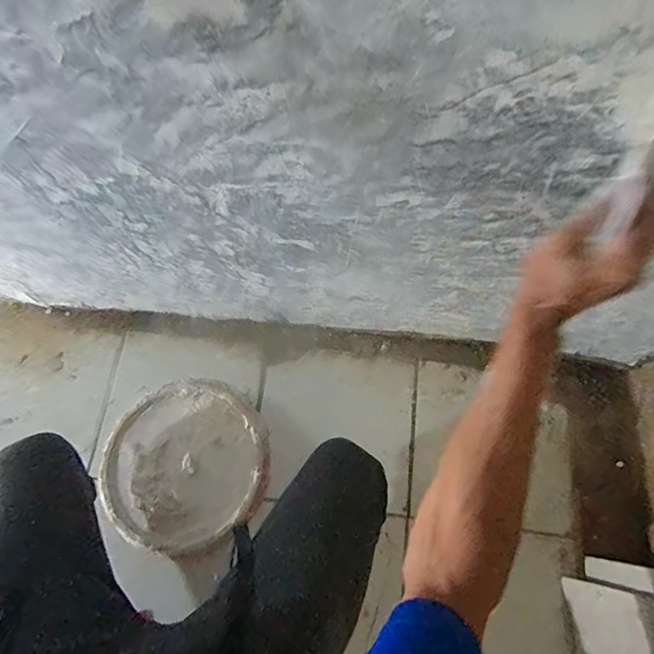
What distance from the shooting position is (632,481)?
0.833 m

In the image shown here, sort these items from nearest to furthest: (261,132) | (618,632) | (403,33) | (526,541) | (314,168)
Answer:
(403,33) < (261,132) < (314,168) < (618,632) < (526,541)

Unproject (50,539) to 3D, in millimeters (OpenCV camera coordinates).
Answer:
(-375, 288, 603)

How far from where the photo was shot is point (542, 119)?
1.273 feet

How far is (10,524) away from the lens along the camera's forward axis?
1.912 feet

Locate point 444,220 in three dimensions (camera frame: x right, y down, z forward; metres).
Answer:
(0.141, -0.129, 0.536)

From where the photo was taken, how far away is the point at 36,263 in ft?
2.474

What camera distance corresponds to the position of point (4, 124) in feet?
1.485

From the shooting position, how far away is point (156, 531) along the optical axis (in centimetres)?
79.9

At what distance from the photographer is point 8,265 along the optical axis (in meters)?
0.780

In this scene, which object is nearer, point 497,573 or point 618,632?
point 497,573

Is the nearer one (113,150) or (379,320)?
(113,150)

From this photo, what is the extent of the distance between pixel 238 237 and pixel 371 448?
48.2 cm

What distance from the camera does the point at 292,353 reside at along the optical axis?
916 mm

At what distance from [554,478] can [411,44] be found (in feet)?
2.581

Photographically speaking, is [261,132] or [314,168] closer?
[261,132]

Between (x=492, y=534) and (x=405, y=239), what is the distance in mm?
360

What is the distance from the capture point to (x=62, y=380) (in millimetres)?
909

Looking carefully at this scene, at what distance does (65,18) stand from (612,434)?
1.038 metres

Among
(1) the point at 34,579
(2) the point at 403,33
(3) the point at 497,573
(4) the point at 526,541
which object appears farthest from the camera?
(4) the point at 526,541

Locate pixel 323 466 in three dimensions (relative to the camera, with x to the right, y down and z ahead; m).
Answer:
(-0.005, 0.209, 0.666)

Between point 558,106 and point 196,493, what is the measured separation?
0.792 metres

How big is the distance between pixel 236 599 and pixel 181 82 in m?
0.585
